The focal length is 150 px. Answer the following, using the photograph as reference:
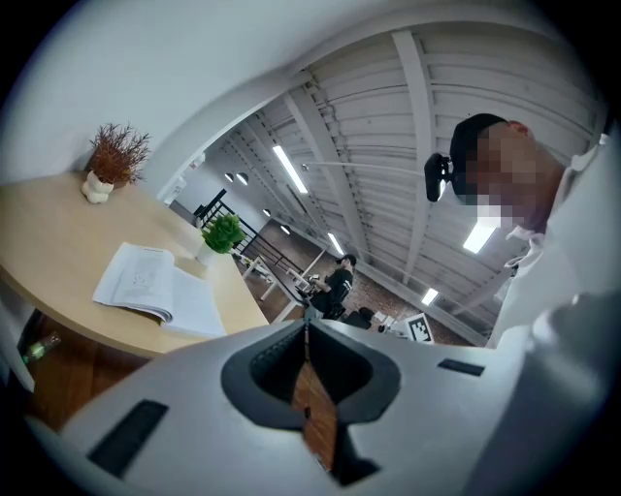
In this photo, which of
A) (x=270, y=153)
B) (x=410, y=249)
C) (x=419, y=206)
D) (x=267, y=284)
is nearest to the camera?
(x=419, y=206)

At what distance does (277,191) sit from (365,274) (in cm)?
412.9

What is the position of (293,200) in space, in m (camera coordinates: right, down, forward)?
(-0.565, -1.513, 4.628)

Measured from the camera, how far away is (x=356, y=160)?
2.172m

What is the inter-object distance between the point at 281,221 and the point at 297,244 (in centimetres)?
114.1

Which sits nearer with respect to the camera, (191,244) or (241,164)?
(191,244)

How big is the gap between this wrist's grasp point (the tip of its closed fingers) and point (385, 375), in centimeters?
7.0

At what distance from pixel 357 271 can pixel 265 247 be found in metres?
3.119

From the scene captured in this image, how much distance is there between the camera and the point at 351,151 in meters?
2.078

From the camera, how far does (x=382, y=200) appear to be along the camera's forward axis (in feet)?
8.175

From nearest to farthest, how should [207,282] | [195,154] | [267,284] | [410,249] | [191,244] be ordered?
[207,282]
[191,244]
[195,154]
[410,249]
[267,284]

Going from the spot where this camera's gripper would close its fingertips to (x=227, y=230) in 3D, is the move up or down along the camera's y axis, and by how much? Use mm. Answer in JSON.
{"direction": "up", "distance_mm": 127}

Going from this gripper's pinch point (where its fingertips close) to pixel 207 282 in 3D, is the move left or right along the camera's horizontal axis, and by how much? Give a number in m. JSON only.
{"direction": "left", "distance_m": 0.430}

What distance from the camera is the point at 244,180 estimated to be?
14.868ft

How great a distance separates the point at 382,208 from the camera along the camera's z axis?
8.755 feet

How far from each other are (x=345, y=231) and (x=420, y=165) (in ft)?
10.869

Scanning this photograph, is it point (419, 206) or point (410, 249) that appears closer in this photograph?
point (419, 206)

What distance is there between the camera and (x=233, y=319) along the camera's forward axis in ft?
1.523

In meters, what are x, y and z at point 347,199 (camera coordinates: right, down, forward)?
(0.765, -0.985, 2.913)

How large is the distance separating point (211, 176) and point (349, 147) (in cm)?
466.9

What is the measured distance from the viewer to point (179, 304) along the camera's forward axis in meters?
0.301

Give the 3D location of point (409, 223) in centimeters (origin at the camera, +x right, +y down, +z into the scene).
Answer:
(185.0, -43.4, 242.8)

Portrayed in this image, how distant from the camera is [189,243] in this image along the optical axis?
25.82 inches

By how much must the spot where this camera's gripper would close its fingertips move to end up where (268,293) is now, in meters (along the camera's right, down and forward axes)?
(-0.868, 0.892, 2.717)

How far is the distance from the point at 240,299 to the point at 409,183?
2.460 metres

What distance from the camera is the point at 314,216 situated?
470.6 centimetres

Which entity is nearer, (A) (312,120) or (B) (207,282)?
(B) (207,282)
